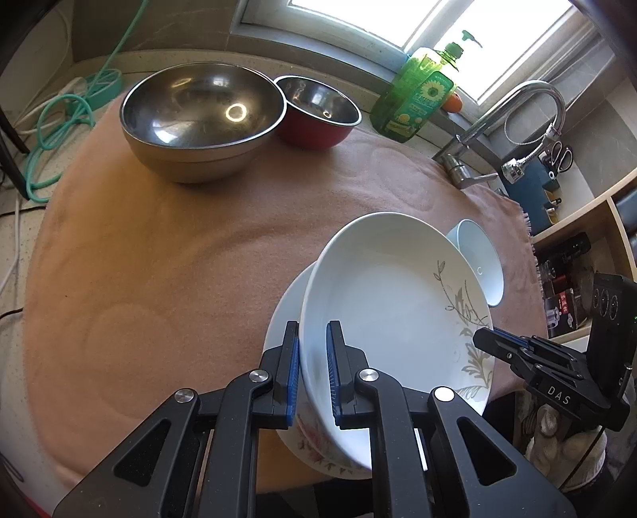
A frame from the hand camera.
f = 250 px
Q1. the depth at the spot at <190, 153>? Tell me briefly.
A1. The spot at <190, 153> sits 5.1 inches from the camera.

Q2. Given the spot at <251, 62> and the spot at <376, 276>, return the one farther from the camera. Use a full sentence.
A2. When the spot at <251, 62> and the spot at <376, 276> are compared by camera distance, the farther is the spot at <251, 62>.

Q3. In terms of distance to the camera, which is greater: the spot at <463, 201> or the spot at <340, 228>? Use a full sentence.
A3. Comparing how far the spot at <463, 201> and the spot at <340, 228> are from the camera, the farther is the spot at <463, 201>.

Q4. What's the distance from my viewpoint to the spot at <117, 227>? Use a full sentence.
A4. The picture puts the spot at <117, 227> at a depth of 6.0 inches.

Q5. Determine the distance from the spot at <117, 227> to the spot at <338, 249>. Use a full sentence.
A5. The 3D distance between the spot at <117, 227> and the spot at <338, 249> comes to 7.1 inches.

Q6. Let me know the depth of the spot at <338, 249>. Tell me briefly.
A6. The camera depth at the spot at <338, 249> is 5.7 inches.

